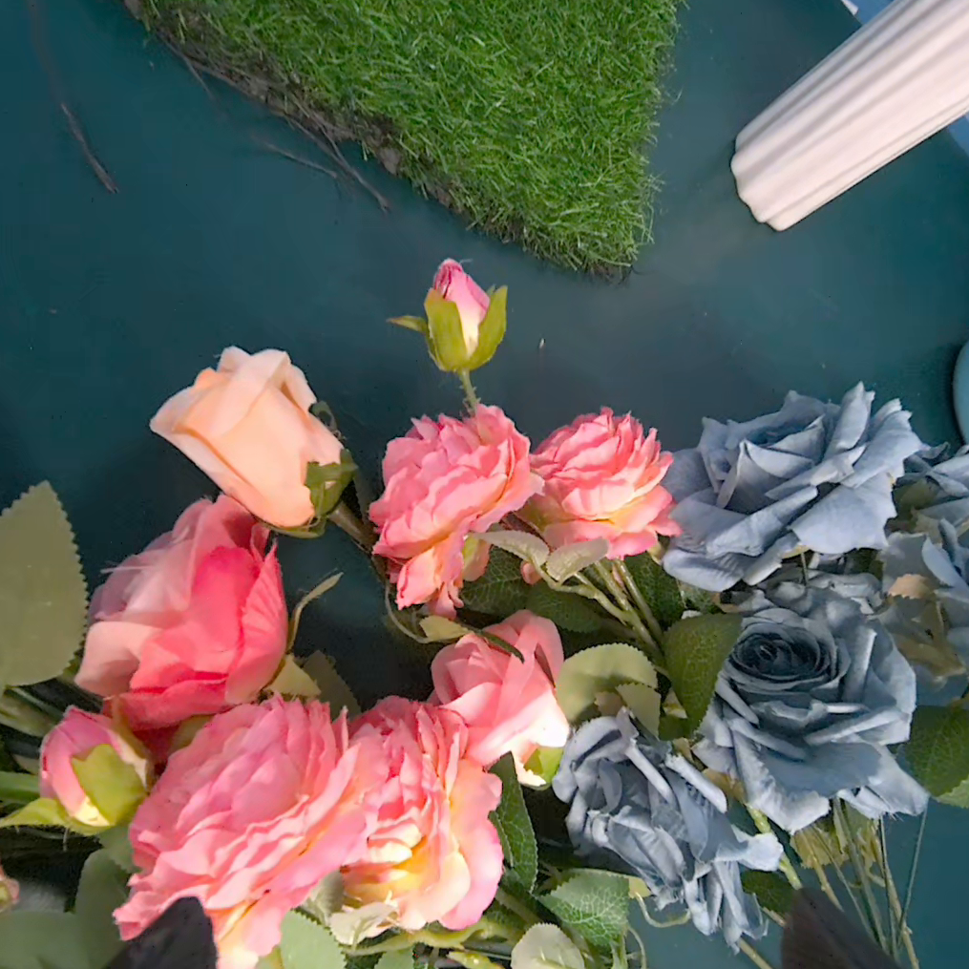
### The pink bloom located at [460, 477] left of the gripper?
yes

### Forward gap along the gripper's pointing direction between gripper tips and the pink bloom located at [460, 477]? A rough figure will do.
12 centimeters from the fingertips.

